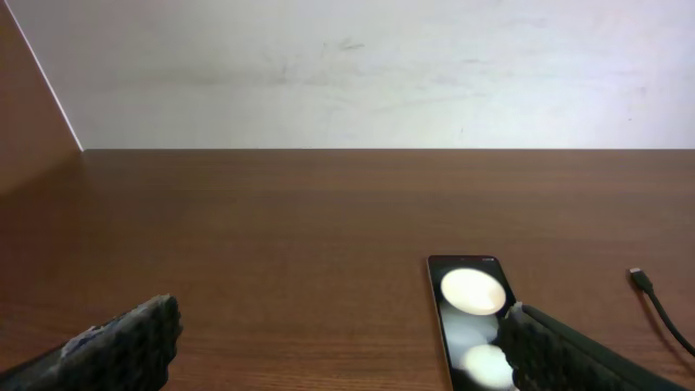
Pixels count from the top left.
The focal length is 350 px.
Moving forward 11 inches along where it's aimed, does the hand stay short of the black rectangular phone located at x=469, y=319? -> no
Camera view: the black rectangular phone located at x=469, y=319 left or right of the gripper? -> right
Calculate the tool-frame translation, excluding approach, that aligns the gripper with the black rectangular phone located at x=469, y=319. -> 4.1 inches to the right, 6.1 inches down
